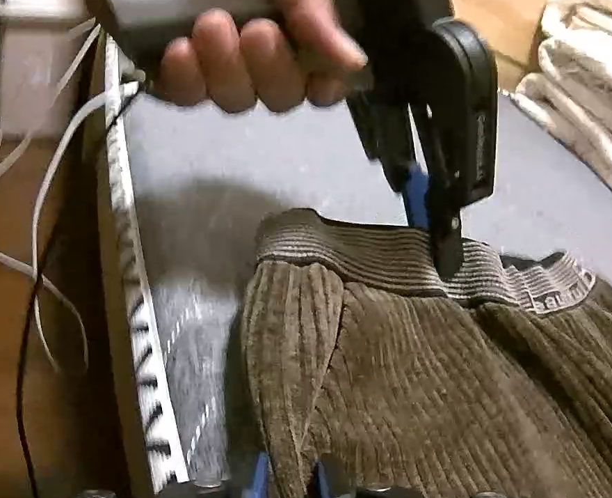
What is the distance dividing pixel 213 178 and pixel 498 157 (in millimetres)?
517

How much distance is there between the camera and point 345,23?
0.793 ft

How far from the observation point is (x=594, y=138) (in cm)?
98.4

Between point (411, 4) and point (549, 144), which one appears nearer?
point (411, 4)

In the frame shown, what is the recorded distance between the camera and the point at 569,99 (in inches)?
41.45

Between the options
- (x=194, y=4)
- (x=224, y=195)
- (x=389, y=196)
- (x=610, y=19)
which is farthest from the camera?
(x=610, y=19)

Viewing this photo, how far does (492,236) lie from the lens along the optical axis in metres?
0.521

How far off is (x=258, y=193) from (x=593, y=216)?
564 mm

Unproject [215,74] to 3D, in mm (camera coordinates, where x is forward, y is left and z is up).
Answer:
(224, 39, 79)

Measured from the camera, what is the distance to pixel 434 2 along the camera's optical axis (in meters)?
0.220

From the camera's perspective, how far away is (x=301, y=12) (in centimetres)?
21.3

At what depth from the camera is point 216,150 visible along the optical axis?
1.589ft

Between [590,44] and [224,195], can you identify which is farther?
[590,44]

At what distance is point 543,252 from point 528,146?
46.9cm

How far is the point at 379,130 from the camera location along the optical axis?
0.930 ft

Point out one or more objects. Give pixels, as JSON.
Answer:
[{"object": "brown corduroy pants", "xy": [494, 401]}]

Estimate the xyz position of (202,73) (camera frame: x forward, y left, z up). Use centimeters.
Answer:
(22.5, 4.6, 8.1)

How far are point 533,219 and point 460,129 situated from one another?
43.5 cm
